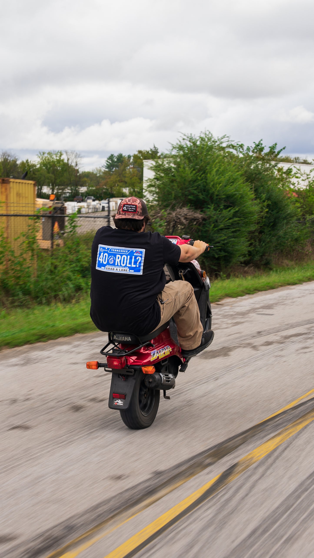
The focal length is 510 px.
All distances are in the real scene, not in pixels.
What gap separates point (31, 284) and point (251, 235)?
9.46m

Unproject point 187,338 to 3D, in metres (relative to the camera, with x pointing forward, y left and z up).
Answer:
(4.74, -0.29, -0.55)

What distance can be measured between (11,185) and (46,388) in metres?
8.02

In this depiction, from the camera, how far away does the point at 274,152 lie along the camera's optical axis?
20.5 meters

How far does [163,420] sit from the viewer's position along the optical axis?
4605mm

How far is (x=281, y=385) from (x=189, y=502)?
2518 mm

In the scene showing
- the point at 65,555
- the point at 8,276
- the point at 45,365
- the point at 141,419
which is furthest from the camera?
the point at 8,276

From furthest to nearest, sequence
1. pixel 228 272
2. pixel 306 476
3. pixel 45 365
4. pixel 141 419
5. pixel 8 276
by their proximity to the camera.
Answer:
1. pixel 228 272
2. pixel 8 276
3. pixel 45 365
4. pixel 141 419
5. pixel 306 476

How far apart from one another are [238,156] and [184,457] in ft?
51.0

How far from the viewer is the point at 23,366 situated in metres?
6.23

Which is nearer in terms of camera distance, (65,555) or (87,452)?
(65,555)

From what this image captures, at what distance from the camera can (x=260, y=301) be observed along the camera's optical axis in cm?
1118

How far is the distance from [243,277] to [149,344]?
476 inches

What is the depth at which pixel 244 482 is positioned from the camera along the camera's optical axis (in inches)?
135

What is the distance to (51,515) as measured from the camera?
10.1 ft

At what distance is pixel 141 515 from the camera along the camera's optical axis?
120 inches

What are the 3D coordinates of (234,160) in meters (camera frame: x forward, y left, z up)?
(17.36, -2.64, 4.05)

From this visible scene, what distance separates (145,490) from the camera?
335cm

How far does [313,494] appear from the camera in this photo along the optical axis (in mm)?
3295

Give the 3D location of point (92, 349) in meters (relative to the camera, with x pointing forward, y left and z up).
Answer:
(7.02, 0.89, -0.97)

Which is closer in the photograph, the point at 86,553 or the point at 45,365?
the point at 86,553

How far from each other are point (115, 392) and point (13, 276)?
676 centimetres

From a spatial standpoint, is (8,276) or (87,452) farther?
(8,276)
